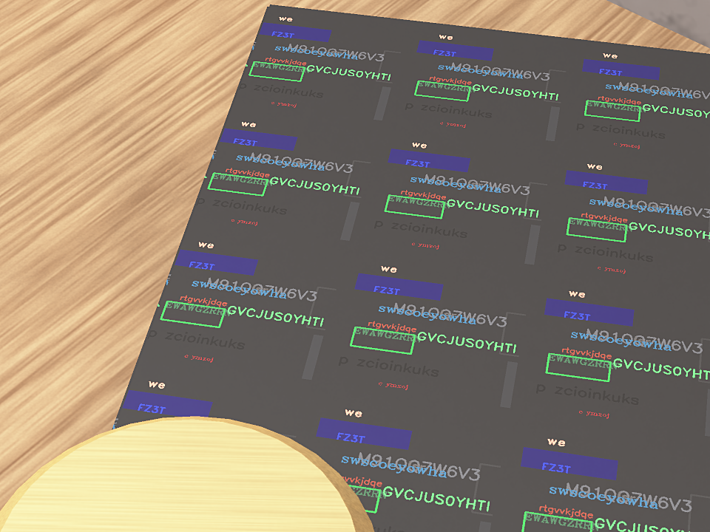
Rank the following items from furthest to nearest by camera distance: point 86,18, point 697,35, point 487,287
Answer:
point 697,35 > point 86,18 > point 487,287

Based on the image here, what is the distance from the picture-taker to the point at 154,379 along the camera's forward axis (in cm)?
46.7

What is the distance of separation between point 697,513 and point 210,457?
160 millimetres

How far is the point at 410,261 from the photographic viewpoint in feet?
1.632

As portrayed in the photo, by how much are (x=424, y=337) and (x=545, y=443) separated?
0.048m

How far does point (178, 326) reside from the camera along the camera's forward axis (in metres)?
0.480

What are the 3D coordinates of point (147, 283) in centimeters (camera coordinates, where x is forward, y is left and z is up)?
(50.9, 6.1, -0.5)

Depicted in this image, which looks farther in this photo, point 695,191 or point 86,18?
point 86,18

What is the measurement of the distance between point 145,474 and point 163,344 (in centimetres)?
15.5

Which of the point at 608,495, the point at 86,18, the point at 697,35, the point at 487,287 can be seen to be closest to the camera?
the point at 608,495

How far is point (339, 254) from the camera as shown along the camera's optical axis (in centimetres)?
50.0

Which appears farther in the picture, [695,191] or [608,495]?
[695,191]

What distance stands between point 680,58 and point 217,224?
164 millimetres

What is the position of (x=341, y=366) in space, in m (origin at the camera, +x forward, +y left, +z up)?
(0.470, 0.004, -0.027)

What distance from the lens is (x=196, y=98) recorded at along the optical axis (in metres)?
0.567

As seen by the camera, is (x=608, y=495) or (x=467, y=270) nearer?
(x=608, y=495)

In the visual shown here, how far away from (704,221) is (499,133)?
0.070 meters

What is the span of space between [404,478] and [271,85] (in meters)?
0.161

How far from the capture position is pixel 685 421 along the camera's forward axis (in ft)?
1.496

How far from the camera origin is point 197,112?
1.843ft

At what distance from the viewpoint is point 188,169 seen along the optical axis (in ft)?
1.781

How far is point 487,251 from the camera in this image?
500 mm

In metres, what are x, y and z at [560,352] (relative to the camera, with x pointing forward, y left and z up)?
(0.473, -0.056, -0.024)
